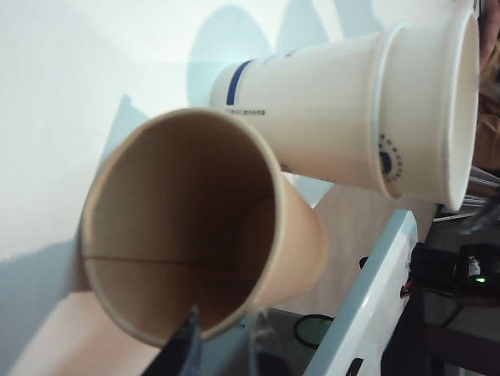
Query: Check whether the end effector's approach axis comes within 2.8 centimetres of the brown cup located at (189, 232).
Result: No.
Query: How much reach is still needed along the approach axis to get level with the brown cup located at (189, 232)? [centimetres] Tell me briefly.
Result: About 7.6 centimetres, forward only.
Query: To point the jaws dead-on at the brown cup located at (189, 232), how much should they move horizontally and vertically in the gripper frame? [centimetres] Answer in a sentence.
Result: You'd move 2.6 centimetres left and 3.0 centimetres down.
